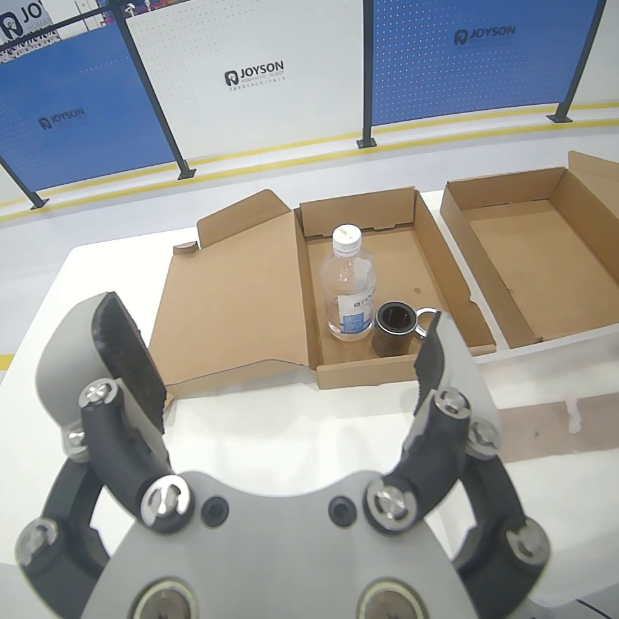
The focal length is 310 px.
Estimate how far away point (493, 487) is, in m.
0.07
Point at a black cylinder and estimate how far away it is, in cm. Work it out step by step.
Location: (394, 328)
Edges: (373, 326), (412, 333)
Size in pixels = √((412 - 373)² + (333 - 326)²) = 40 px
True size ≈ 4.6 cm
Depth = focal length × true size / size in pixels = 310 × 4.6 / 40 = 35.6 cm
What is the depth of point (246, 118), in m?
2.26
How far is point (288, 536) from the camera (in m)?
0.06
